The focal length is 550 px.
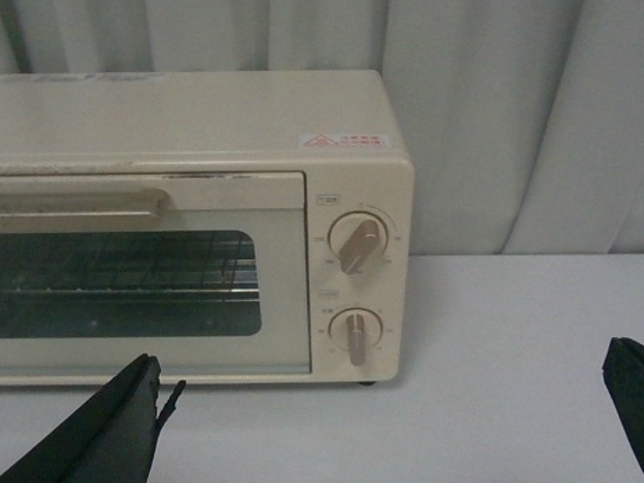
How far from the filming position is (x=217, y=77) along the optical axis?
0.47 metres

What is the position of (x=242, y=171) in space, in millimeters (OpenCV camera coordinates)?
(-45, -40, 312)

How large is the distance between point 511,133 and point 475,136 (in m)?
0.03

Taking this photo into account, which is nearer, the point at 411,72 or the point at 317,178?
the point at 317,178

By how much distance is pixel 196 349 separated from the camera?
0.39 metres

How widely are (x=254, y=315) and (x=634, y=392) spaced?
0.972 feet

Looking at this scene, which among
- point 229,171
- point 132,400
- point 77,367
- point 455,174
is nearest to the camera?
point 132,400

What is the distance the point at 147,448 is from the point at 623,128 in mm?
508

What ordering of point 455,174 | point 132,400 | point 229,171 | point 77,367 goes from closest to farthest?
point 132,400, point 229,171, point 77,367, point 455,174

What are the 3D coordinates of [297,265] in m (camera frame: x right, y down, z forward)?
(-0.015, 0.015, 0.348)

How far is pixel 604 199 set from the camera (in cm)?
53.6

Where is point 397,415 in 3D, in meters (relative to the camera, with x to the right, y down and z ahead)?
(0.056, 0.129, 0.411)

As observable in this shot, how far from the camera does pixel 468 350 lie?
47.1 cm

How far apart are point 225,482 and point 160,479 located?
4.3cm

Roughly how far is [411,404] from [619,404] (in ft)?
1.10

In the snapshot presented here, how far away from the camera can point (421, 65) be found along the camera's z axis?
0.47 m

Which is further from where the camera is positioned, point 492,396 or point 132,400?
point 492,396

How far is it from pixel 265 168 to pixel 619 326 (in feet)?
1.23

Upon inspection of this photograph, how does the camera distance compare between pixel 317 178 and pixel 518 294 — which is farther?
pixel 518 294

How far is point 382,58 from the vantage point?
47.5 centimetres

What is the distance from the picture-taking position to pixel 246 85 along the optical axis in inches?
17.48

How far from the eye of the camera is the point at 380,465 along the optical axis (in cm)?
37.5

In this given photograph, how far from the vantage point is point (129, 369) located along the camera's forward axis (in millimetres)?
92
